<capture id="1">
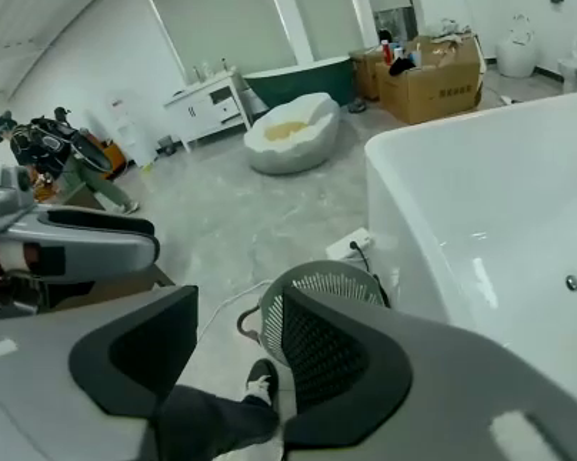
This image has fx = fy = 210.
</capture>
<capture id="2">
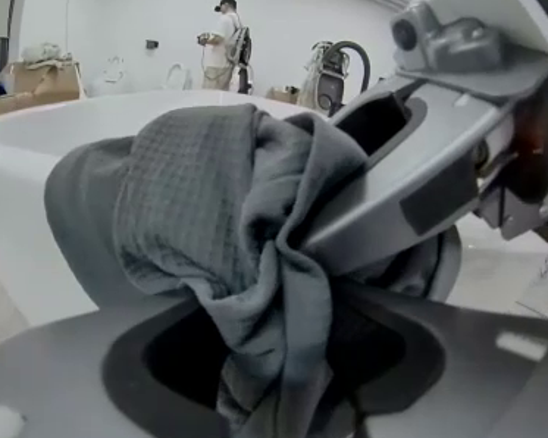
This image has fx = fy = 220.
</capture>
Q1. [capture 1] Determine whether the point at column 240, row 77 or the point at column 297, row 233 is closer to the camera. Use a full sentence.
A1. Looking at the point at column 240, row 77 and the point at column 297, row 233, the camera sits closer to the point at column 297, row 233.

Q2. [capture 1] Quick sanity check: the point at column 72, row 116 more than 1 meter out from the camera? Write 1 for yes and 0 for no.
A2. 1

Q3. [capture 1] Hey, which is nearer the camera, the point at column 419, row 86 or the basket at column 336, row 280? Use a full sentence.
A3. Comparing the point at column 419, row 86 with the basket at column 336, row 280, the nearer to the camera is the basket at column 336, row 280.

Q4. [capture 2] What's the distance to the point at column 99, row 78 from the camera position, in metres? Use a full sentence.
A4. Along the camera's viewing axis, the point at column 99, row 78 is 2.099 meters out.

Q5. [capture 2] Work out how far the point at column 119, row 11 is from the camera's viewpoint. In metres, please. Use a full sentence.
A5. From where the picture was taken, the point at column 119, row 11 is about 1.925 meters away.

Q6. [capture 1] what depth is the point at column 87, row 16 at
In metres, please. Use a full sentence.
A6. Seen from the camera, the point at column 87, row 16 lies at a depth of 1.201 meters.

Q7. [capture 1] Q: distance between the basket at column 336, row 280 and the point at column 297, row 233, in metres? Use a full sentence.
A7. The segment joining the basket at column 336, row 280 and the point at column 297, row 233 has a length of 0.491 meters.

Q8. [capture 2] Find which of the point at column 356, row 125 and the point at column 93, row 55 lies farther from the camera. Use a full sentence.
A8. Of the pair the point at column 356, row 125 and the point at column 93, row 55, the one farther out is the point at column 93, row 55.

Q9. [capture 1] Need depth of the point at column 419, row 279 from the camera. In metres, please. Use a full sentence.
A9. Seen from the camera, the point at column 419, row 279 lies at a depth of 0.363 meters.

